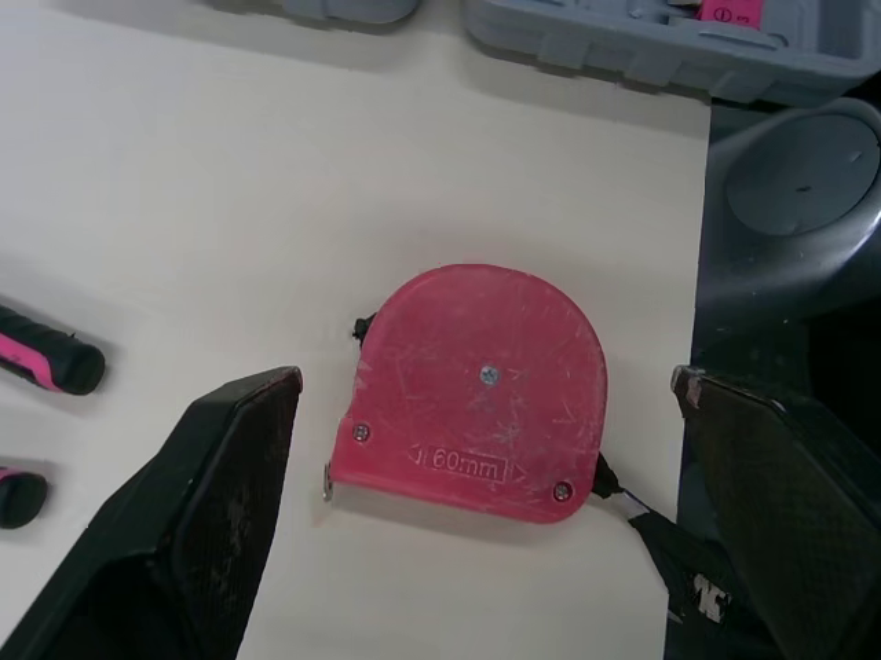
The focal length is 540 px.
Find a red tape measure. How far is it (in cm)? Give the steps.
Location: (475, 391)
Opposite edges: (356, 371), (606, 408)
Span in the image = √((606 - 356)² + (408 - 371)²) = 253 px
Real span ≈ 5.8 cm
Depth = focal length × real span / span in the image = 540 × 5.8 / 253 = 12.4 cm
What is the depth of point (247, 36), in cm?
15.7
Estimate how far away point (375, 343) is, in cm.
12.6
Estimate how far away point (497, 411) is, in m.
0.123
